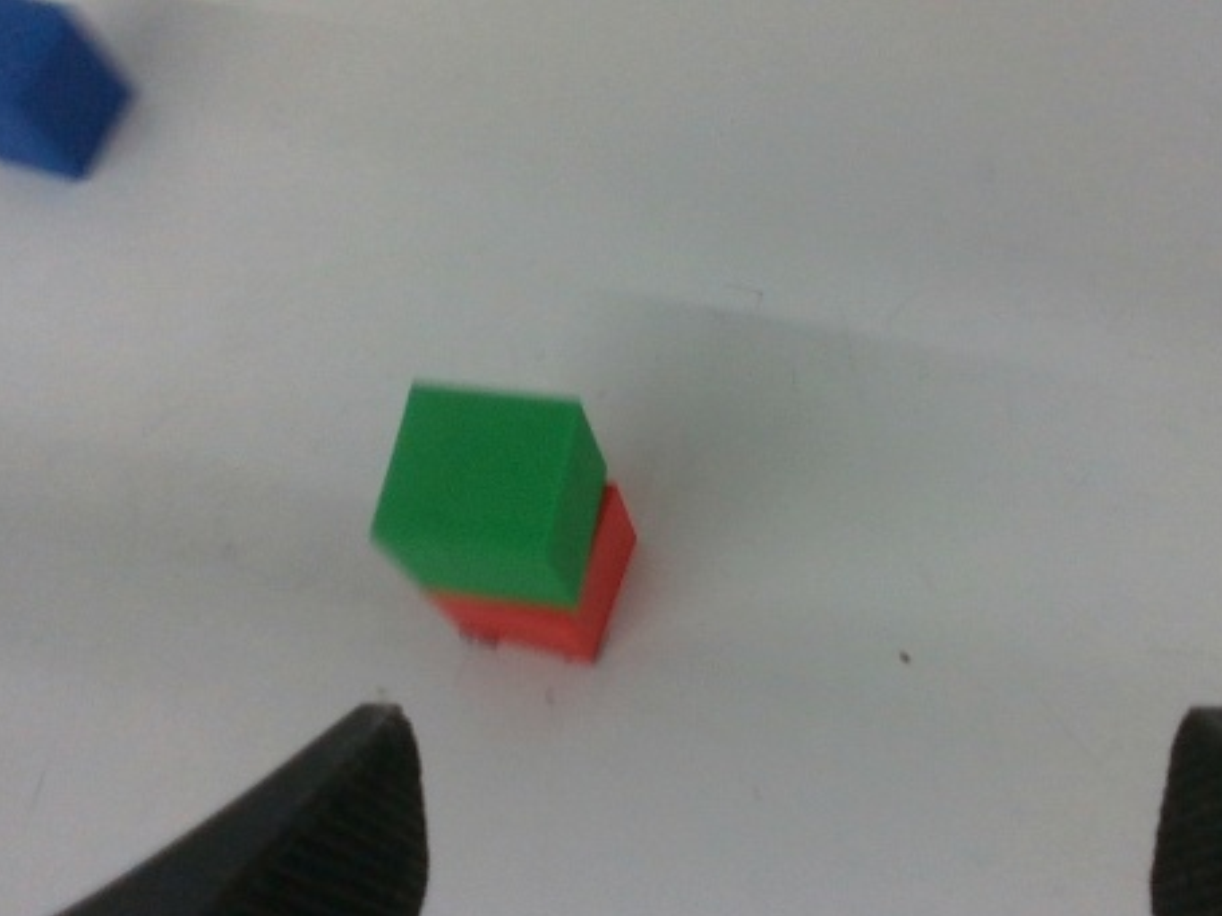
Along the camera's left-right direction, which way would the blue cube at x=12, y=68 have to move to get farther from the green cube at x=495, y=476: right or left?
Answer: left
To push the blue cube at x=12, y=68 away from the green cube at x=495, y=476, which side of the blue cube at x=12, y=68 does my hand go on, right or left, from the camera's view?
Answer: right
